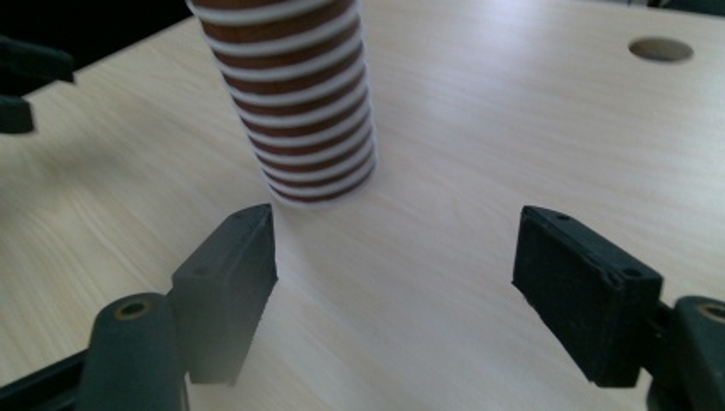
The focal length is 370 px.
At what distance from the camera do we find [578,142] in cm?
26.9

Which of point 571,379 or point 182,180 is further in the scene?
point 182,180

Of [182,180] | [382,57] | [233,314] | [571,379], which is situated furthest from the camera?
[382,57]

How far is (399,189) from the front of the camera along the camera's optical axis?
26.0 cm

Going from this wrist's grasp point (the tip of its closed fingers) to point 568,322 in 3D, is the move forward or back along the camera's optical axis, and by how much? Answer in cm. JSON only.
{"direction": "back", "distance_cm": 3.2}

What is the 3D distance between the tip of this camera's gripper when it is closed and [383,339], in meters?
0.10

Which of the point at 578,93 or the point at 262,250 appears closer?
the point at 262,250

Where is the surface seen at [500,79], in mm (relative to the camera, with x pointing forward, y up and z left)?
(336, 114, -125)

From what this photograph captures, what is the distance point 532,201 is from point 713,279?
0.315 ft

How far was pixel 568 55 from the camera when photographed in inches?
13.78

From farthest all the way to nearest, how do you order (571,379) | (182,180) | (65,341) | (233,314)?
(182,180), (65,341), (571,379), (233,314)

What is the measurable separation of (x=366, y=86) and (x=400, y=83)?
0.14m

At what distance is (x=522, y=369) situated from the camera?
6.87 inches

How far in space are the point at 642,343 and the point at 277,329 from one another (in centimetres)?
17.1

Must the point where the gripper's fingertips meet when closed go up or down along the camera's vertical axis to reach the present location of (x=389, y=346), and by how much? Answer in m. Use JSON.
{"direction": "down", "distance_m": 0.066}

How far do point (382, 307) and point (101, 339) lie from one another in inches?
6.30

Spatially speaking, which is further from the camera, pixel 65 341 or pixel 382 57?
pixel 382 57

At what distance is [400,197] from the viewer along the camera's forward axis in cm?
25.5

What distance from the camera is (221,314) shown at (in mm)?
69

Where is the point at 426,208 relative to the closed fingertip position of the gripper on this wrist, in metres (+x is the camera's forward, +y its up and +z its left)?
(0.133, 0.005, -0.034)

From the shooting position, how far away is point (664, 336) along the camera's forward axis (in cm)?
6.4

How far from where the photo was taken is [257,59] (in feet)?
0.59

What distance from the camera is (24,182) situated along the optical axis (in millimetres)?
317

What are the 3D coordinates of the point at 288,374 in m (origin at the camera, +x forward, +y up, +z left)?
(0.186, -0.085, 0.037)

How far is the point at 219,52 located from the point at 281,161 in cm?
7.0

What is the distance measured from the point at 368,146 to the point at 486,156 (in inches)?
3.53

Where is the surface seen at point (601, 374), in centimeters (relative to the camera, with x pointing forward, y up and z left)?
(7.2, -3.3, -4.6)
